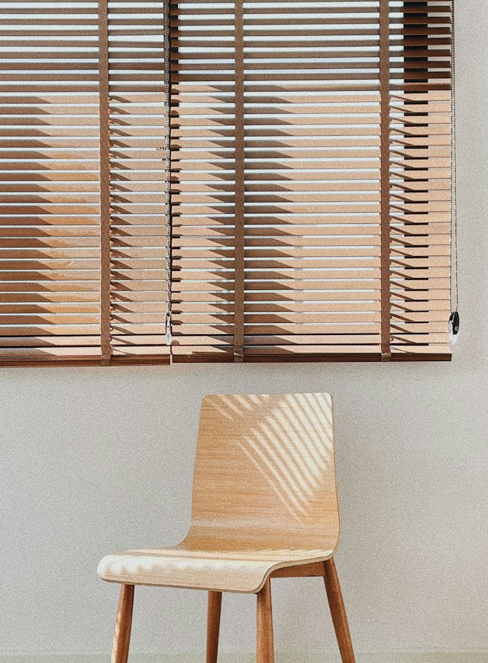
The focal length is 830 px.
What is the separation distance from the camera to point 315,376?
2419mm

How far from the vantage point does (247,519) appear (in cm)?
222

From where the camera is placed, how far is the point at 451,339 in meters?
2.40

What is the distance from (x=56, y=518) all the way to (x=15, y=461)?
0.67 feet

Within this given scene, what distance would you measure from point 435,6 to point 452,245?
696mm

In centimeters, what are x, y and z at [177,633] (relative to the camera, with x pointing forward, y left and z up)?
(237, 19, -88)

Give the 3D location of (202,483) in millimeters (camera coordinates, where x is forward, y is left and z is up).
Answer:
(2251, 115, -417)

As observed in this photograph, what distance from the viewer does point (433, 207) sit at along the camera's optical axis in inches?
95.5

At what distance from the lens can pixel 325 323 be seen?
2.40 meters

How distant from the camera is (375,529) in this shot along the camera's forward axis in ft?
7.87

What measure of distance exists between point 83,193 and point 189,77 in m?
0.46

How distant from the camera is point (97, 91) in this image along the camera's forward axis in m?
2.42

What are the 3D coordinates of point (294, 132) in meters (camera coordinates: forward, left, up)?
(2.42, -0.15, 0.58)

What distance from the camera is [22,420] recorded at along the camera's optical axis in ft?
7.88

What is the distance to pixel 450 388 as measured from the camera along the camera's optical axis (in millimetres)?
2422

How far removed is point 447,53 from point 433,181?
37 centimetres

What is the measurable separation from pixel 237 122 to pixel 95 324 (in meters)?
0.71

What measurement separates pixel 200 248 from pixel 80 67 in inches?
24.8
